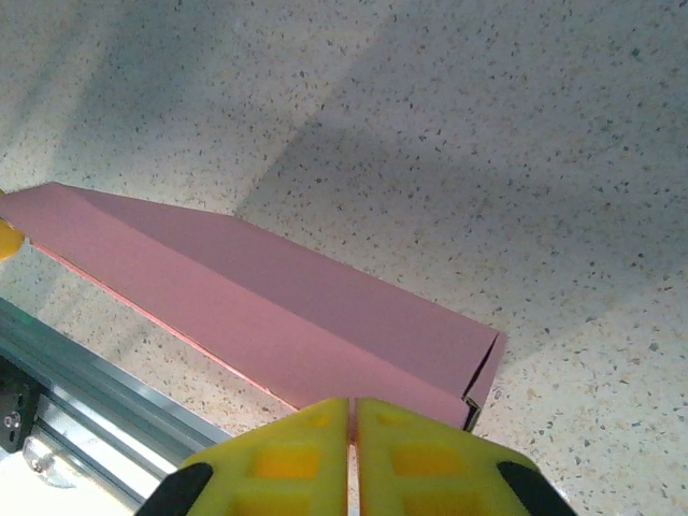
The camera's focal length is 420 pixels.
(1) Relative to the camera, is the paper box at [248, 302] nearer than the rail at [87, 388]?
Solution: Yes.
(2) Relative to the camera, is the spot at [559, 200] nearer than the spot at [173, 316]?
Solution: No.
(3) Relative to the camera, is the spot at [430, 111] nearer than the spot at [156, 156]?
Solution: Yes.
